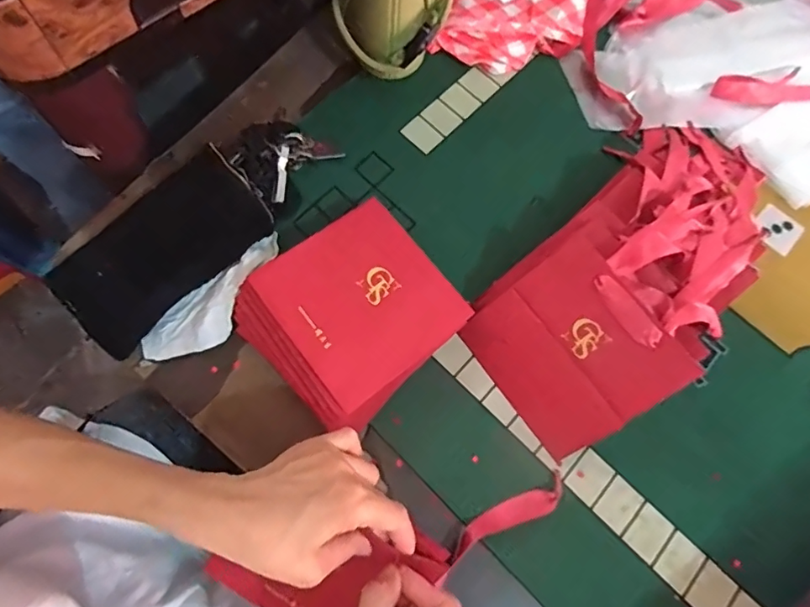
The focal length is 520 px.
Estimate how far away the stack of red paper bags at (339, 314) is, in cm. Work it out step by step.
Edges: (278, 373), (417, 244)
Real span ≈ 16.9 cm
Span in pixels = √((417 − 278)² + (373 − 244)²) = 190 px
Depth = focal length × real span / span in pixels = 520 × 16.9 / 190 = 46.3 cm
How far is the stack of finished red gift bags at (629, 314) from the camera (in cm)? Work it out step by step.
Edges: (516, 413), (759, 171)
Real span ≈ 30.5 cm
Span in pixels = √((759 − 516)² + (413 − 171)²) = 343 px
Depth = focal length × real span / span in pixels = 520 × 30.5 / 343 = 46.2 cm
